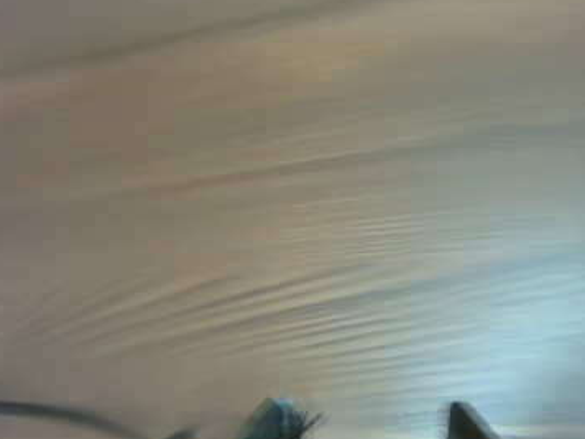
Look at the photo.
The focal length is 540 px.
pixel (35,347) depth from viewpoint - 0.516 m
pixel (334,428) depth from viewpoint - 0.378 m
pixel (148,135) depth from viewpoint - 0.550 m
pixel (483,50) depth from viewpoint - 0.430 m
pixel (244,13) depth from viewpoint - 0.539 m
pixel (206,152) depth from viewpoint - 0.513 m
